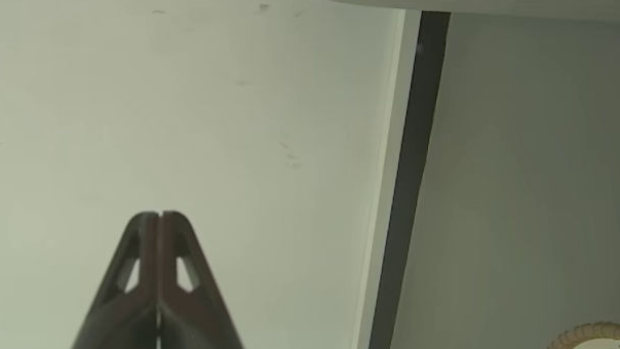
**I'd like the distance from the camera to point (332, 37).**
Around 675 mm.

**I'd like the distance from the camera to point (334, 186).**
Around 757 mm.

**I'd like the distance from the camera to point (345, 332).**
Around 867 mm.

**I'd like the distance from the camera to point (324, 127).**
Around 718 mm.

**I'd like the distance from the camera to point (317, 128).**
Around 713 mm.

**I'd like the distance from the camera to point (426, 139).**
Around 780 mm.

